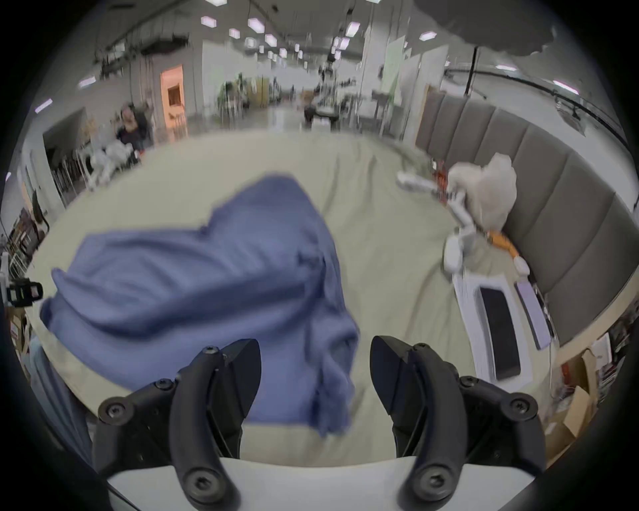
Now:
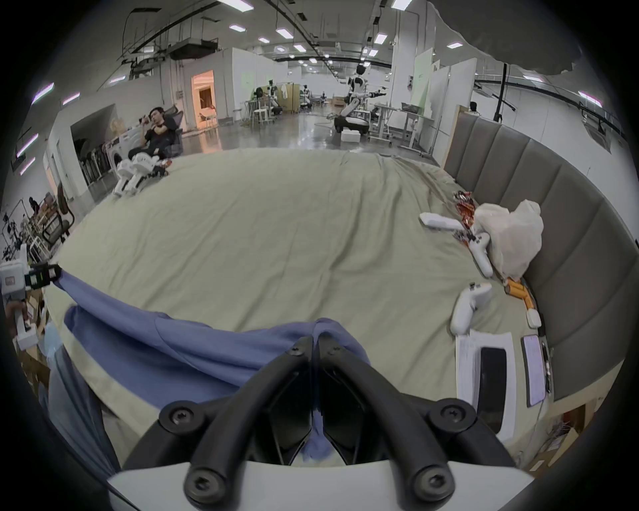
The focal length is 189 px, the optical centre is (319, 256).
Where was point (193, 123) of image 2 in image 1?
[162, 122]
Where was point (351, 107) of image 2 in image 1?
[321, 97]
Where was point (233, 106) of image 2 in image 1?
[202, 102]
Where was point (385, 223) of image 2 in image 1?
[364, 183]
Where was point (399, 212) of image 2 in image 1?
[375, 175]
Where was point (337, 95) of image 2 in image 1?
[307, 88]
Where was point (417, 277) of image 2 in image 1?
[402, 225]
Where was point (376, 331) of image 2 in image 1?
[370, 271]
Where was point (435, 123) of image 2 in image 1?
[404, 111]
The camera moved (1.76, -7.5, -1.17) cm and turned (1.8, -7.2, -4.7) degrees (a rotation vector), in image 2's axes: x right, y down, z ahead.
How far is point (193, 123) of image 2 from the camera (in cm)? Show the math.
Same point in image 1: (162, 122)
Lens distortion: too large to triangulate
Depth ≈ 455.0 cm
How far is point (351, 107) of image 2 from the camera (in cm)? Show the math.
Same point in image 1: (321, 97)
Lens distortion: too large to triangulate
Depth ≈ 299.8 cm
